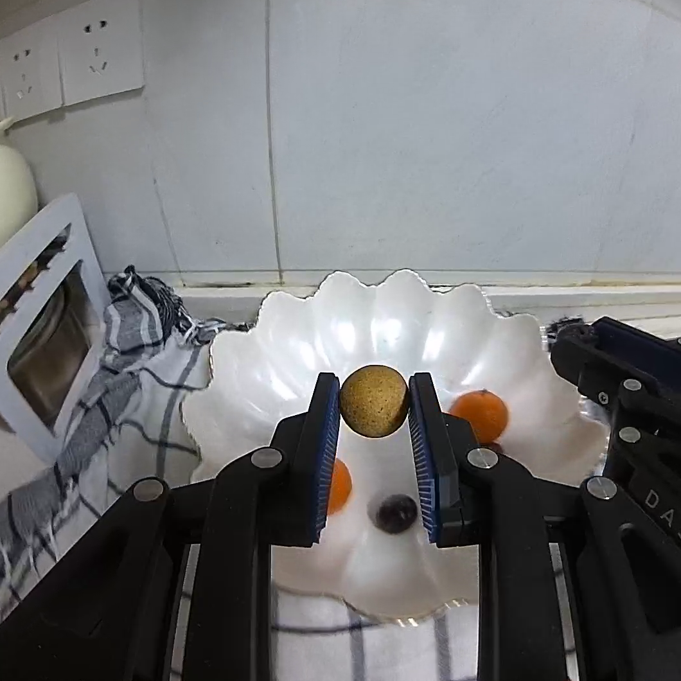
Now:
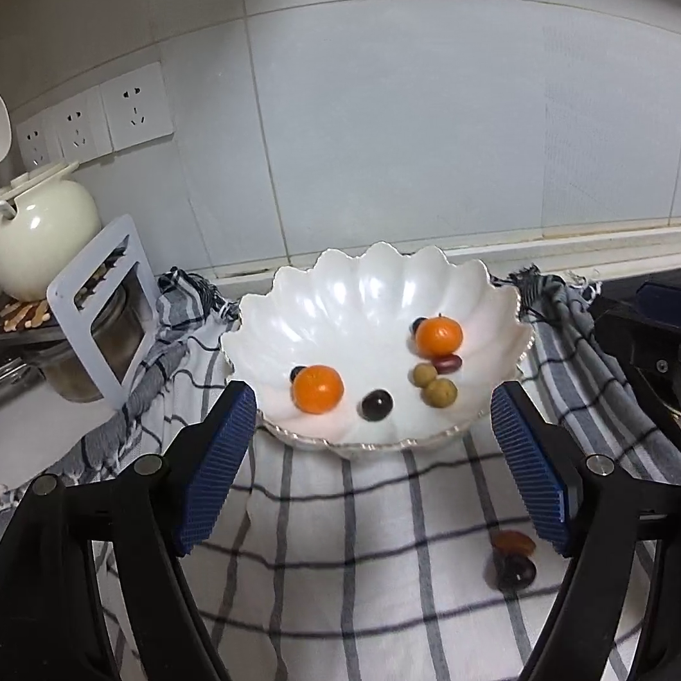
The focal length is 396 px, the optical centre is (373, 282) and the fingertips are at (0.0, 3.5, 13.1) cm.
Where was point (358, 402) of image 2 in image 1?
[372, 505]
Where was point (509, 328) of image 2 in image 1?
[569, 419]
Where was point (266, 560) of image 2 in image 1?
out of view
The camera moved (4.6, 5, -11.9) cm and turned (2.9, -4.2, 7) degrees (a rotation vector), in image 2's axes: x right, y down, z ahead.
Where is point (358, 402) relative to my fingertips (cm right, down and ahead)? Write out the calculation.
In image 1: (372, 505)
Lens distortion: too large to triangulate
Estimated depth ≈ 35.4 cm
Right of the camera ≈ -1.3 cm
Down from the camera ≈ 11.1 cm
From the fingertips = (right, down, depth) - fingertips = (-1.3, 11.1, 35.4) - (0.0, 3.5, 13.1) = (-1.3, 7.6, 22.3) cm
Would closing now pinch that exact spot? no
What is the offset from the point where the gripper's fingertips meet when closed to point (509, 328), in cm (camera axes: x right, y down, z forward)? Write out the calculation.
In image 1: (569, 419)
Lens distortion: too large to triangulate
Estimated depth ≈ 36.2 cm
Right of the camera ≈ 13.1 cm
Down from the camera ≈ 4.4 cm
From the fingertips = (right, down, depth) - fingertips = (13.1, 4.4, 36.2) - (0.0, 3.5, 13.1) = (13.1, 0.9, 23.1) cm
Would closing now pinch that exact spot? no
